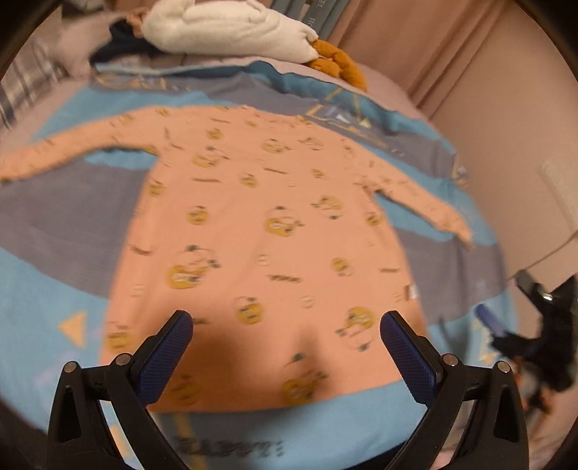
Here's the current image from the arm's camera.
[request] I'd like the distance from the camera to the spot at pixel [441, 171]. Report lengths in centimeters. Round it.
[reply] 50cm.
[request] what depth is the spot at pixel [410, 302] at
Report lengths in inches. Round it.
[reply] 9in.
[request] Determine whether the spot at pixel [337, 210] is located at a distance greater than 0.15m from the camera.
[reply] Yes.
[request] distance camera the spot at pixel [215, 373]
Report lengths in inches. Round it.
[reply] 5in.
